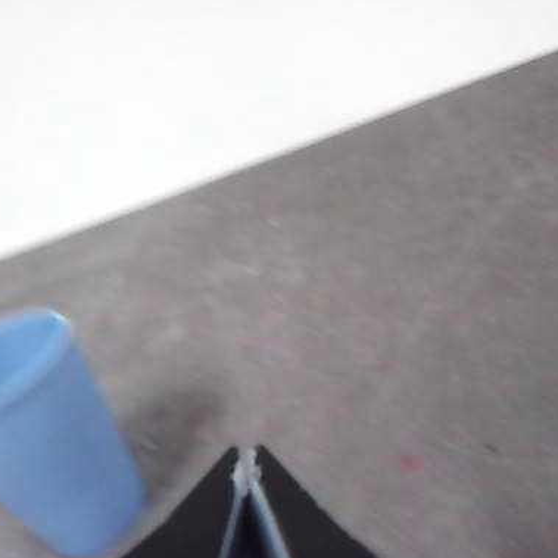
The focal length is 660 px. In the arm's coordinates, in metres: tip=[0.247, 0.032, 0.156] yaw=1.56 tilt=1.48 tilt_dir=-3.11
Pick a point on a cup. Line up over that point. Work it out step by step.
Cup: at (30, 424)
Going straight down, the gripper lands: below the picture
Offset right in the picture ≈ -0.118 m
Offset up in the picture ≈ 0.135 m
Picture right, in the arm's axes = (cos(yaw), sin(yaw)) = (cos(1.56), sin(1.56)) = (0.011, 1.000)
Picture up, in the arm's axes = (-sin(yaw), cos(yaw)) = (-1.000, 0.011)
Move = offset right × picture right + offset up × picture up = -0.118 × (0.011, 1.000) + 0.135 × (-1.000, 0.011) = (-0.136, -0.117) m
Target = tip + move = (0.247, 0.032) + (-0.136, -0.117) = (0.111, -0.085) m
Distance to move = √((-0.136)² + (-0.117)²) = 0.179 m
Lined up before moving (within 0.02 m)? 0.179 ≥ 0.02, so no
